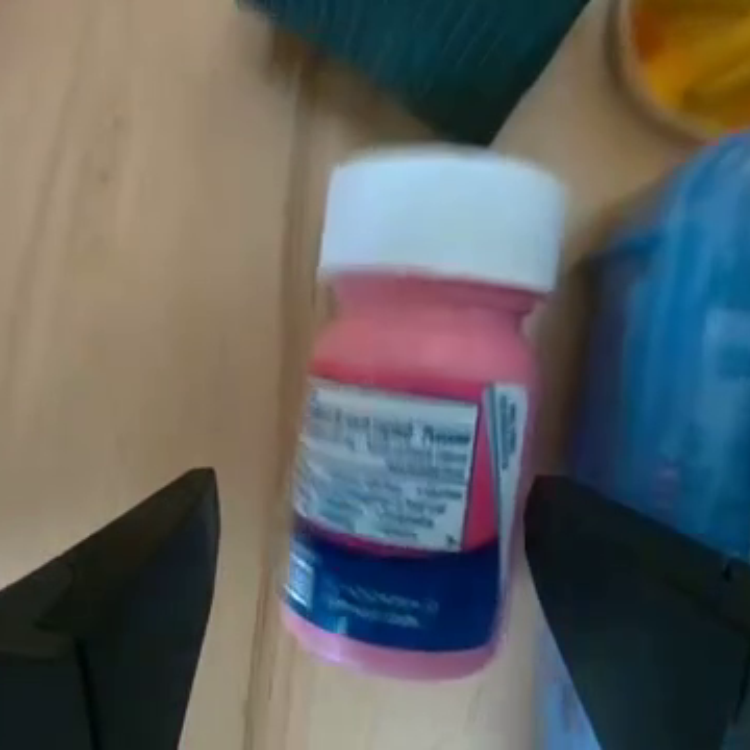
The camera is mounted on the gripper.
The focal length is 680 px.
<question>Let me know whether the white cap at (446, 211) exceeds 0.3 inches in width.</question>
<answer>Yes.</answer>
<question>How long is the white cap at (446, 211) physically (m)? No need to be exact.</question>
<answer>0.04 meters.</answer>
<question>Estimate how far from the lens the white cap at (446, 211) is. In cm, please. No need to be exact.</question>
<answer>10 centimeters.</answer>
